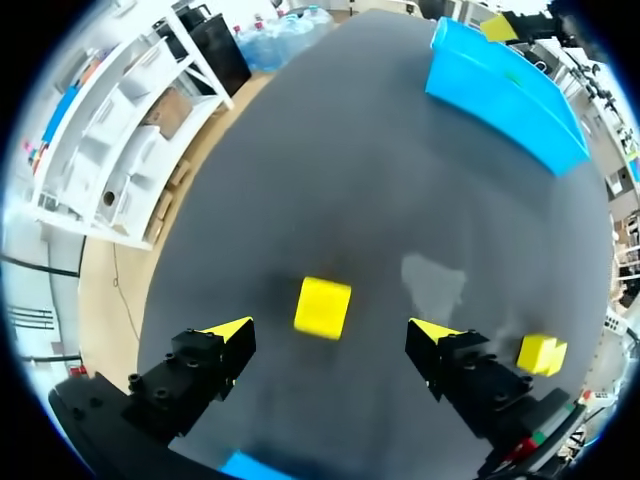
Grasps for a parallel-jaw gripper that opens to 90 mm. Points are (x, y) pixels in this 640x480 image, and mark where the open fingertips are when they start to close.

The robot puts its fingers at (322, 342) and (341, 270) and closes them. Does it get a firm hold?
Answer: Yes

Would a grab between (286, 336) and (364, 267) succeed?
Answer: Yes

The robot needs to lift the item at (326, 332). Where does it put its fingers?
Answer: [[292, 295], [361, 314]]

